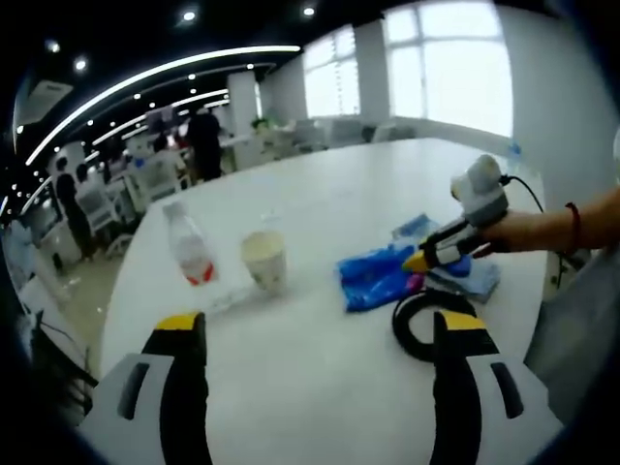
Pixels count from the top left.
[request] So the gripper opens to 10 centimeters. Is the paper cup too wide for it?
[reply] No.
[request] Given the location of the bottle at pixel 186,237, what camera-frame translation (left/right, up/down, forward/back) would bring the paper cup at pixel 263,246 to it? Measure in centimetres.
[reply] 7.6 centimeters to the left, 1.5 centimeters up and 8.3 centimeters back.
